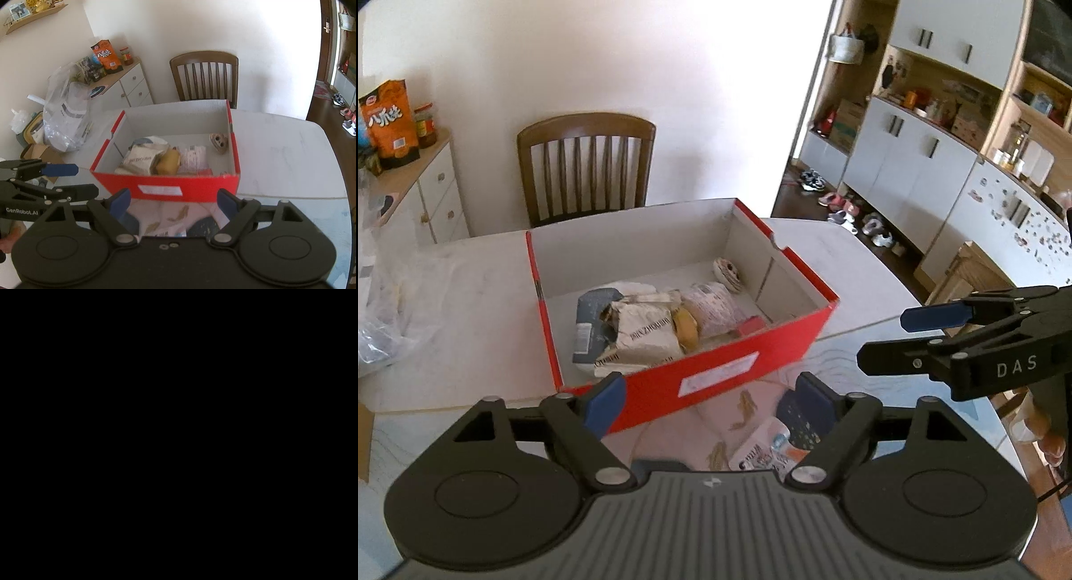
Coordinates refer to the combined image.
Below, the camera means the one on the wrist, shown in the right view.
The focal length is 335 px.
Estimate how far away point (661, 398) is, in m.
0.284
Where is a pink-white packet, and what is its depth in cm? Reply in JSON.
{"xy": [715, 306], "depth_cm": 38.2}
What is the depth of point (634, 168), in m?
1.078
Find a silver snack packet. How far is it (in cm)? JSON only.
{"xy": [644, 331], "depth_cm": 28.9}
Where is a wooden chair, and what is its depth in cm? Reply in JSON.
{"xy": [586, 165], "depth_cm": 103.1}
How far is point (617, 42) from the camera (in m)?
0.766
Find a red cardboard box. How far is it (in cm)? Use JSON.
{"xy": [715, 375], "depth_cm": 30.3}
